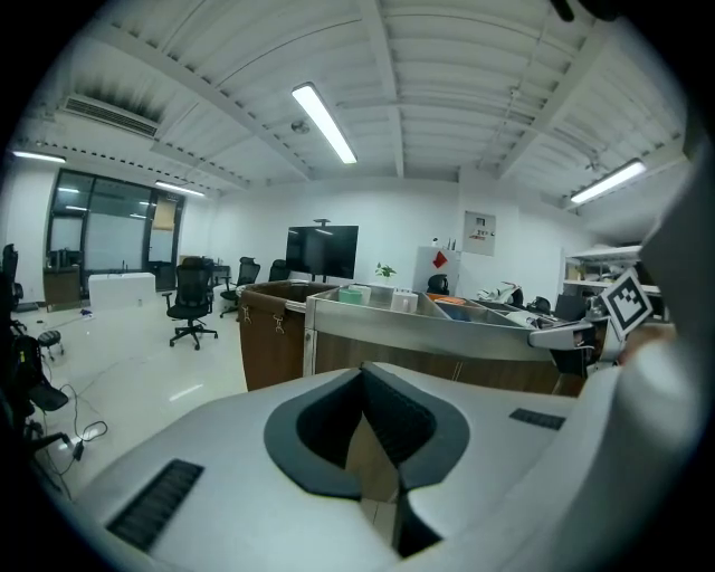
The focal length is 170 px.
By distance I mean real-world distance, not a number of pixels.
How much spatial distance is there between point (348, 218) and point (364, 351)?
258.5 centimetres

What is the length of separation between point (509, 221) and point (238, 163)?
4661mm

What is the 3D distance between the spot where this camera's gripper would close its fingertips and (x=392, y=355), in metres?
0.276

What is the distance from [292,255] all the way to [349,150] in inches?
66.34

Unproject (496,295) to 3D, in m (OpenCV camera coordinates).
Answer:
(1.136, 0.098, 1.172)

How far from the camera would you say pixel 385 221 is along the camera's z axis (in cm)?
247.8

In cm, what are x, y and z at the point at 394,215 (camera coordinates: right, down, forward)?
(53.9, -104.7, 243.4)

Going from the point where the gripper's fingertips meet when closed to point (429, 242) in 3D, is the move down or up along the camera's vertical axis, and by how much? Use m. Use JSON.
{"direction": "up", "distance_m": 0.647}

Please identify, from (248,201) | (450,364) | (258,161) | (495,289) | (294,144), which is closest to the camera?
(450,364)

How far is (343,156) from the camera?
1.755 metres

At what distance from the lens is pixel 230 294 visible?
8.392ft

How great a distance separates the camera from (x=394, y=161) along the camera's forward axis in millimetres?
2233

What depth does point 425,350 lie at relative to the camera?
0.339 meters

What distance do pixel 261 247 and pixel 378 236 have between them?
237.0 centimetres

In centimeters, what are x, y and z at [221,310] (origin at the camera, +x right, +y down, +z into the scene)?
(-254.4, 48.9, 259.1)

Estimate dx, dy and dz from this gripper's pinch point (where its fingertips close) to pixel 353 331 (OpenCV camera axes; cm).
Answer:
(-2.1, 5.4, 26.0)

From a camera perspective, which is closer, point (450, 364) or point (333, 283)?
point (450, 364)

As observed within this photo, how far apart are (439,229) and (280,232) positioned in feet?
9.132

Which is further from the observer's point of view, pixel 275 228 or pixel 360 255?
pixel 275 228

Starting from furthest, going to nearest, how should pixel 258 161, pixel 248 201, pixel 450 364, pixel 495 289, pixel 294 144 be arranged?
pixel 248 201, pixel 258 161, pixel 294 144, pixel 495 289, pixel 450 364

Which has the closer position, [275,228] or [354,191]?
[354,191]

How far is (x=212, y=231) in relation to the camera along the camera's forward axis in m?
3.627

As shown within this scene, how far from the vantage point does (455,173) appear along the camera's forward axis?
2.157 m

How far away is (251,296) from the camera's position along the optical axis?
0.436 metres

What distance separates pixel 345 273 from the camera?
7.188 feet

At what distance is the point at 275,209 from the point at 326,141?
1716 millimetres

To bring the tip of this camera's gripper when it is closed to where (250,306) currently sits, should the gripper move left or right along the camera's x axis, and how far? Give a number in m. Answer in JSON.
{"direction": "left", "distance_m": 0.328}
